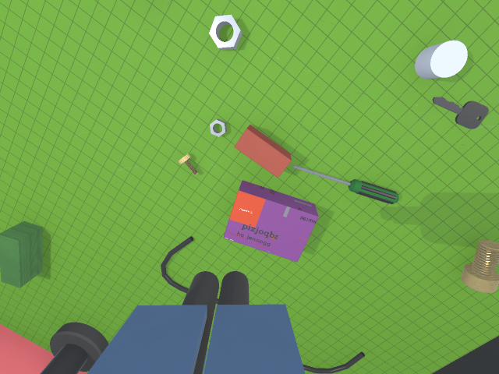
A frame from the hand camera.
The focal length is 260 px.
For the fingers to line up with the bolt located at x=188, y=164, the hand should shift 5 cm to the left.
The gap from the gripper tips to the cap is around 25 cm.
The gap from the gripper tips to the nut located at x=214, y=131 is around 20 cm.
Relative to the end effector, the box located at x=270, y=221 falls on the right.
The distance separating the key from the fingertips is 28 cm.
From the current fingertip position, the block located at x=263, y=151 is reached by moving 3 cm to the right, 6 cm up and 15 cm forward.
